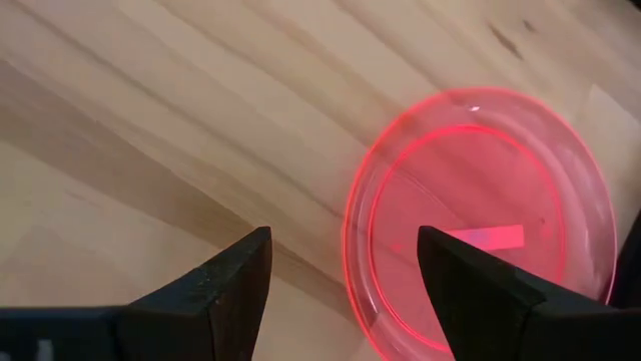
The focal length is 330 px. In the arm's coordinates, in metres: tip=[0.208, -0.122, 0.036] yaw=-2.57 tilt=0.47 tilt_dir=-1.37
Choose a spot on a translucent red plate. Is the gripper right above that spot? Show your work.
Translucent red plate: pixel (479, 169)
Going straight down, the gripper lands at: (321, 228)
Error right in the image ≈ 0.087 m
Error up in the image ≈ 0.031 m
Image right, in the arm's axes = (cos(yaw), sin(yaw)) = (cos(-2.57), sin(-2.57)) = (-0.841, -0.541)
Image up, in the arm's axes = (-sin(yaw), cos(yaw)) = (0.541, -0.841)
Move = error right * image right + error up * image up = 0.087 * (-0.841, -0.541) + 0.031 * (0.541, -0.841) = (-0.056, -0.073) m
Goal = tip + move = (0.208, -0.122) + (-0.056, -0.073) = (0.152, -0.195) m
Distance to move = sqrt((-0.056)^2 + (-0.073)^2) = 0.092 m
Lined up (within 0.02 m)? 0.092 >= 0.02, so no
